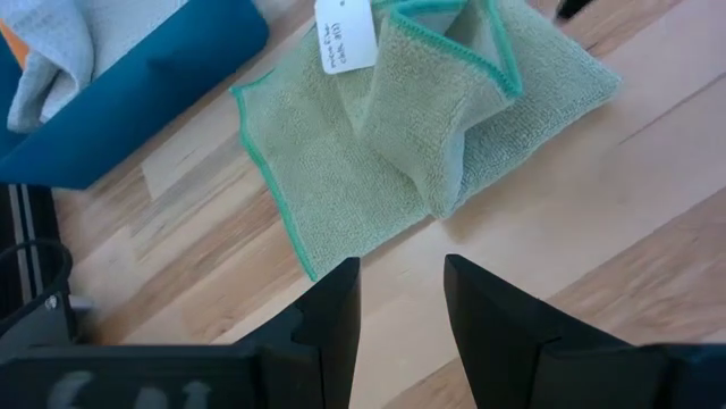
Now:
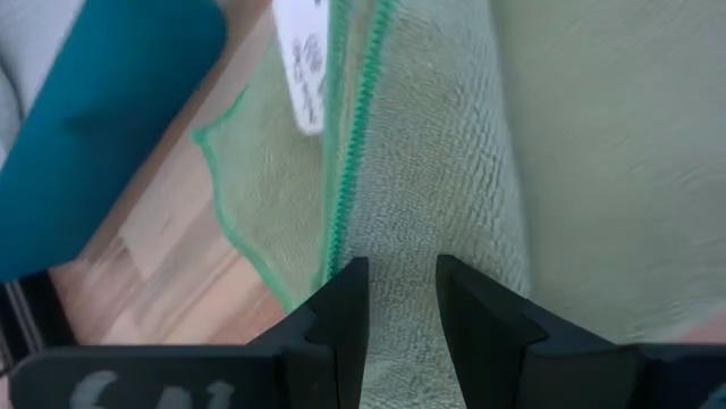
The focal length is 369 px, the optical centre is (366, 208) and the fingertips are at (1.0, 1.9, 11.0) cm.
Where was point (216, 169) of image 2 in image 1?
[244, 111]
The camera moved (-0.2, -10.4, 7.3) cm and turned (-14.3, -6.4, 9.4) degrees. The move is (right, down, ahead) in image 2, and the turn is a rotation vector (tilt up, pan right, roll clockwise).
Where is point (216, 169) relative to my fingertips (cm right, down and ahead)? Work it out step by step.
Same point in image 1: (244, 111)
Lens distortion: small
With the camera's turn undone = (244, 111) rotated by (14.3, 6.4, -9.4) degrees = (256, 29)
Disparity in y = 29 - 169 = -140 px
Pixels from centre = 29 - 208 = -179 px
Depth = (focal length * move down - pixels from centre * move ahead) / disparity = (369 * (-10.4) - (-179) * 7.3) / (-140) = (-3837.6 - (-1306.7)) / (-140) = -2530.9 / (-140) = 18.1 cm
Right of the camera = (x - centre x) * depth / focal length = (216 - 366) * 18.1 / 369 = -7.4 cm
Down from the camera = (y - centre y) * depth / focal length = (169 - 208) * 18.1 / 369 = -1.9 cm
From the fingertips = (right, down, depth) - fingertips = (-7.4, -1.9, 18.1) - (1.0, 1.9, 11.0) = (-8.4, -3.8, 7.1) cm
Between the fingers? no
